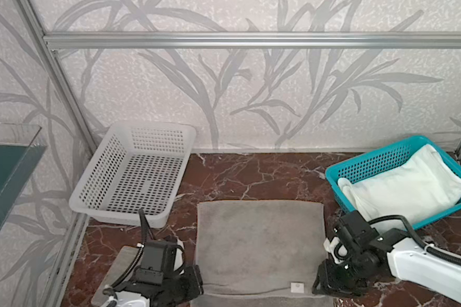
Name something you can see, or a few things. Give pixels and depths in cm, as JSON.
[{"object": "grey folded towel", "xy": [257, 259], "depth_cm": 98.5}, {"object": "grey plastic basket", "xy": [138, 168], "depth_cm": 120.4}, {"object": "teal plastic basket", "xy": [380, 160], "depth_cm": 112.9}]
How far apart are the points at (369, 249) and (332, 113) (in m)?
0.61
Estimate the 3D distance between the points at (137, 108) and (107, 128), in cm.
11.9
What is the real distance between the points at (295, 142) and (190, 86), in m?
0.39
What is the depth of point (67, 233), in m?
1.12
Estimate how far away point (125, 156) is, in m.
1.22
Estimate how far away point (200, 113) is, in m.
1.18
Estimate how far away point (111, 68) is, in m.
1.05
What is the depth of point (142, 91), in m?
1.11
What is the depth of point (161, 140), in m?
1.21
